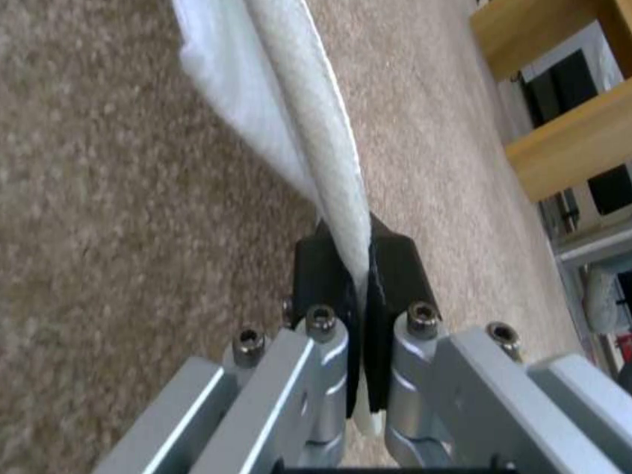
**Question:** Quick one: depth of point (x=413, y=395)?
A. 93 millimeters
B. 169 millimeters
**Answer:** A. 93 millimeters

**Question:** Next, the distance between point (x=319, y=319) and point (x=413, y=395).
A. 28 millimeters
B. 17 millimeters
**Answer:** A. 28 millimeters

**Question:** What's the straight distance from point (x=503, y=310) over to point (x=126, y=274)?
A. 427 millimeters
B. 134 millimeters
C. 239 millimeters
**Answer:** A. 427 millimeters

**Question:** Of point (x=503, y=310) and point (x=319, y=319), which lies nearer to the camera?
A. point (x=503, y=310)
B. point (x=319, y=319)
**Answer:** B. point (x=319, y=319)

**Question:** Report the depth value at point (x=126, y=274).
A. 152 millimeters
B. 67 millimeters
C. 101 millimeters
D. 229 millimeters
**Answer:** C. 101 millimeters

